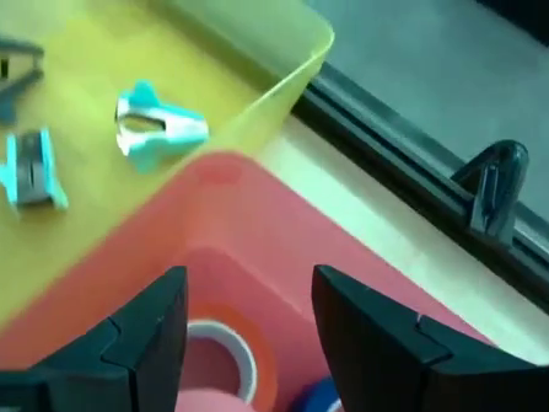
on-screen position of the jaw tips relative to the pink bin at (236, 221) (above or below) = Below.
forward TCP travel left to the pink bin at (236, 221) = 12cm.
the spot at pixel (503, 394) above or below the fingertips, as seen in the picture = Below.
